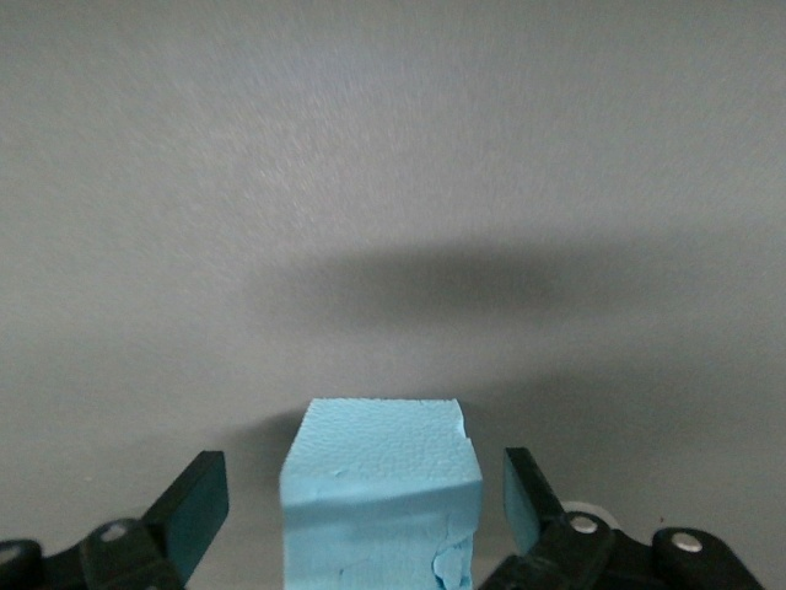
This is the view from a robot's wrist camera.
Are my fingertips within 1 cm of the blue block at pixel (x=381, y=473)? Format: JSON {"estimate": false}
